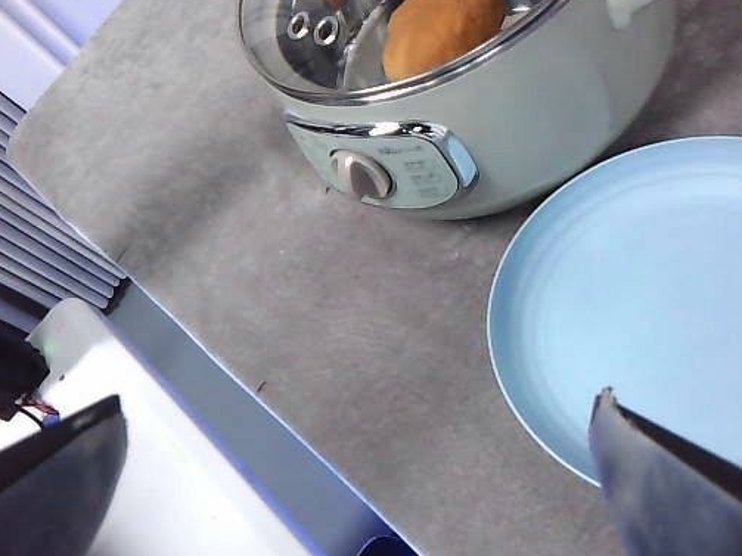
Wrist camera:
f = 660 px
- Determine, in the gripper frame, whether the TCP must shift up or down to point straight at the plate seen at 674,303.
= down
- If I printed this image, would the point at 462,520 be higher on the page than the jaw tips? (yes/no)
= No
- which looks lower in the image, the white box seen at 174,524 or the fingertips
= The white box seen at 174,524
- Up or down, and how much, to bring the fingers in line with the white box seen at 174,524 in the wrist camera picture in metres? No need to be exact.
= down: 0.23
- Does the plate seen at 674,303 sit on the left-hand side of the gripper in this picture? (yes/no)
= No
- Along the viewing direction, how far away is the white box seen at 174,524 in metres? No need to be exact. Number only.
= 0.43
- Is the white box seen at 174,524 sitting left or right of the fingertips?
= left
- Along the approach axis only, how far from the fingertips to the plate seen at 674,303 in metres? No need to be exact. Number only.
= 0.21
